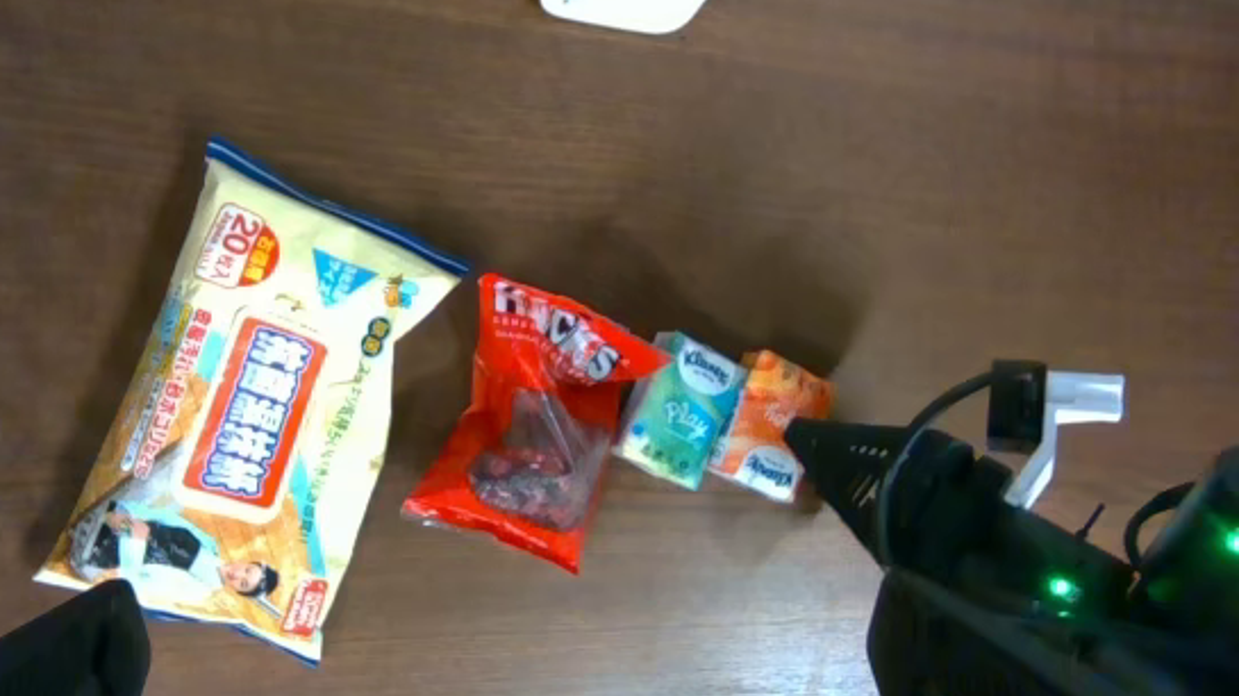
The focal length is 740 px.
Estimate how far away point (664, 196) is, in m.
0.438
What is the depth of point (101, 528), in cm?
33.1
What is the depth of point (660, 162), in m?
0.438
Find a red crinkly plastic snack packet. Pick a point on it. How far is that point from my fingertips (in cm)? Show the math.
Where the fingertips would meet: at (506, 618), depth ≈ 9.5 cm
Red crinkly plastic snack packet: at (508, 487), depth ≈ 36.1 cm
Ahead = object depth − fingertip depth = 36.1 − 9.5 = 26.6 cm
Right of the fingertips ≈ -0.2 cm
Down from the fingertips ≈ 3.0 cm
Distance = √(ahead² + right² + down²) = √(26.6² + (-0.2)² + 3.0²) = 26.8 cm
